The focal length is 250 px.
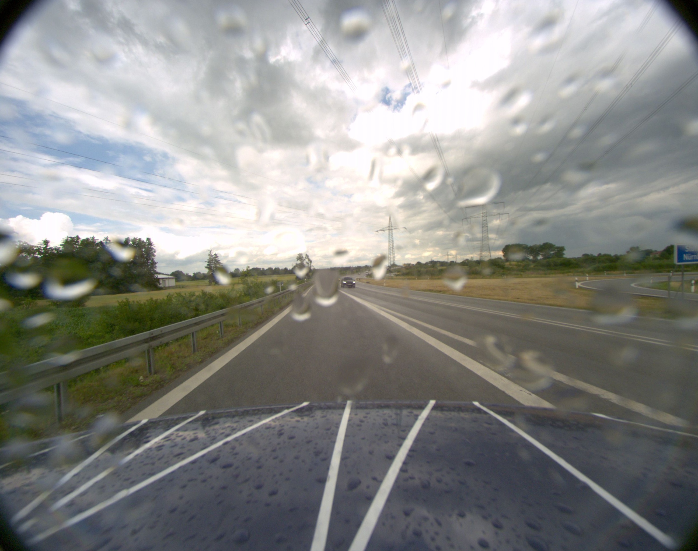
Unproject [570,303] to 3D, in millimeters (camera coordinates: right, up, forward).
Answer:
(12620, -1439, 14059)

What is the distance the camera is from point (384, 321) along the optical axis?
860 centimetres

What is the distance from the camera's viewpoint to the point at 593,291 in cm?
2051

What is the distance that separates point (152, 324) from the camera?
25.3ft

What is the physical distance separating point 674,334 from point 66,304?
75471mm

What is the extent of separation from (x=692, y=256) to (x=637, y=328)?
5361 millimetres

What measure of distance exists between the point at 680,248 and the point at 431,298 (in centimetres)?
1095

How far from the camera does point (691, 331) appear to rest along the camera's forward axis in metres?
6.72

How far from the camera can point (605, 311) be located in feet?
35.2

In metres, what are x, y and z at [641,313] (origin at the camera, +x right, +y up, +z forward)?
(11.84, -1.44, 9.97)

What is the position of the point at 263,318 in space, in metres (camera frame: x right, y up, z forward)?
(-3.70, -1.70, 10.44)

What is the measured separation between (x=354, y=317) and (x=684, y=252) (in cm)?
1233

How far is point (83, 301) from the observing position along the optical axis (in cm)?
4781

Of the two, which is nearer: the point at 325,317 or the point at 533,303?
the point at 325,317

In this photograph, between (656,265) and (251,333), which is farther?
(656,265)

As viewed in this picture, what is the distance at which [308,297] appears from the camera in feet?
62.6

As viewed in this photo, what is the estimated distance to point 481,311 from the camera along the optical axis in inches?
423

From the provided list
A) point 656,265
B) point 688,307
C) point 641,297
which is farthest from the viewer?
point 656,265

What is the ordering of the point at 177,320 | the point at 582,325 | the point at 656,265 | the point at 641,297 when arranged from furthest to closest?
the point at 656,265
the point at 641,297
the point at 177,320
the point at 582,325

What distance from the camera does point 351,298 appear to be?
57.5ft

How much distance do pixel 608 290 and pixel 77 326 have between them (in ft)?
154

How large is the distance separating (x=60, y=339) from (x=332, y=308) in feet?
30.4

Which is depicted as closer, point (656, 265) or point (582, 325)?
point (582, 325)
